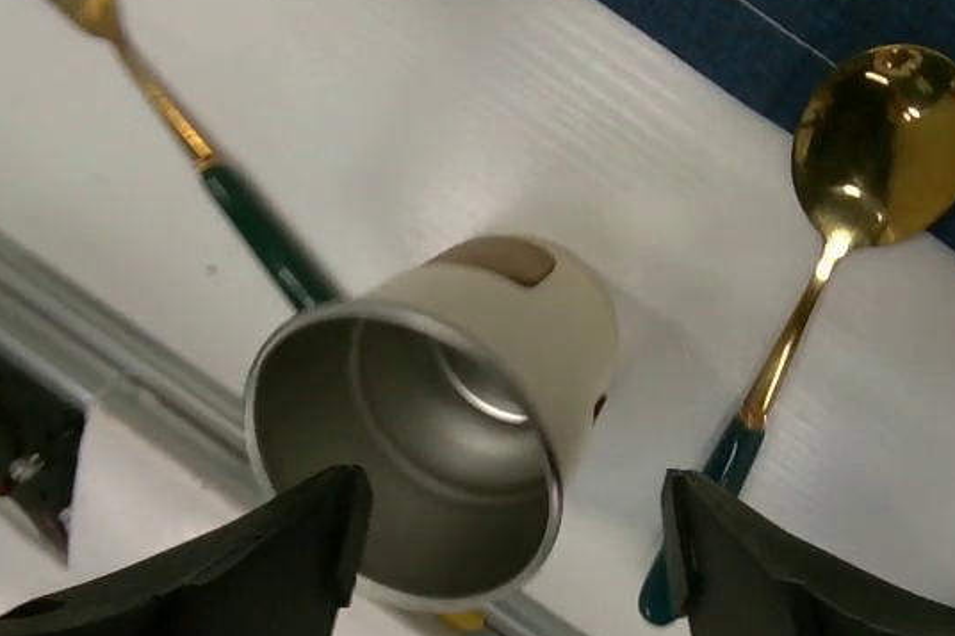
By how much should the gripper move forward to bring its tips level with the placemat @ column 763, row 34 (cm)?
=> 9.0
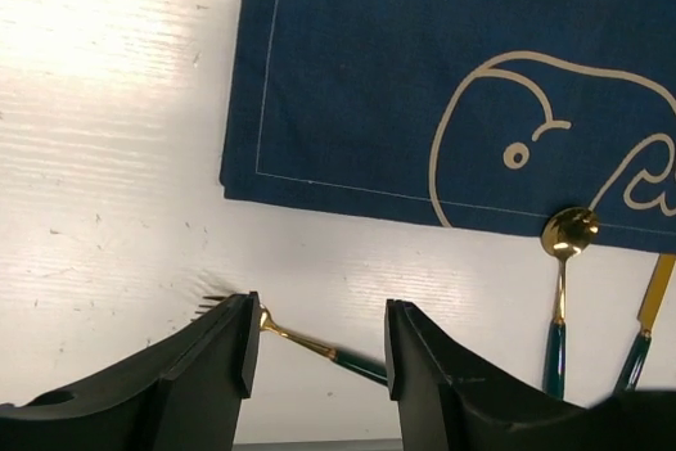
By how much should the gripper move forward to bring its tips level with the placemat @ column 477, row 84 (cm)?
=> 20.8
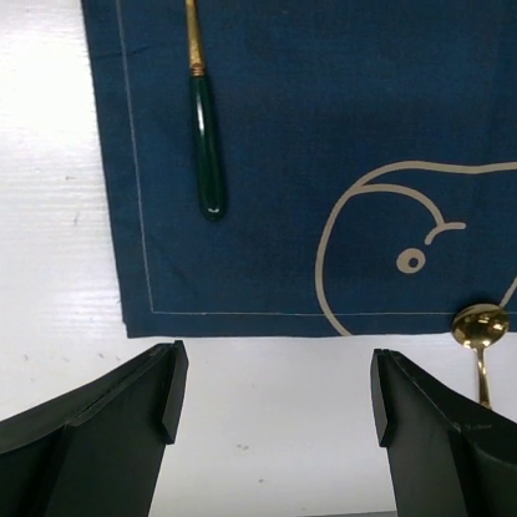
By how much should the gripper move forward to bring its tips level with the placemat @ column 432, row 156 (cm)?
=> 18.5
